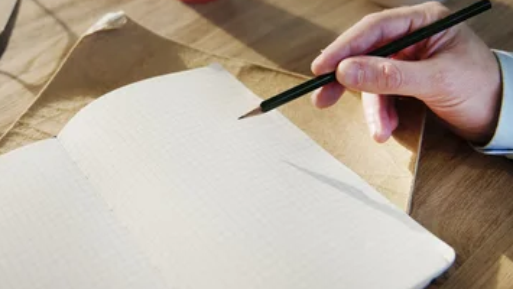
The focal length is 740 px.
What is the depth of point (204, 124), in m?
0.47
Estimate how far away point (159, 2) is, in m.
0.65
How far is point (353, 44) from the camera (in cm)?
50.7
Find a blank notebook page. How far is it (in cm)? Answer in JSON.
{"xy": [250, 223], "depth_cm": 42.1}
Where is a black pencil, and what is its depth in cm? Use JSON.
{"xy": [374, 54], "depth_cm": 49.9}
